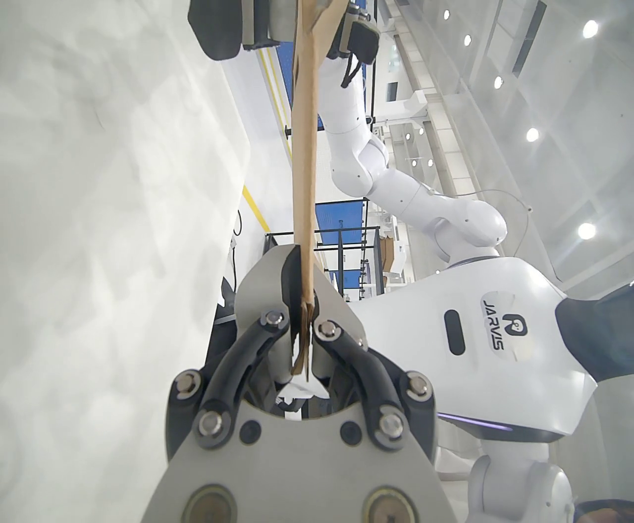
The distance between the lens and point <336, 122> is 42.4 cm.
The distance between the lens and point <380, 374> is 7.3 cm.
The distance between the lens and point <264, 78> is 248.4 cm.
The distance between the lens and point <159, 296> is 29.8 cm.
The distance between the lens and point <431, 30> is 467.2 cm.
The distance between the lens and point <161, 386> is 29.0 cm.
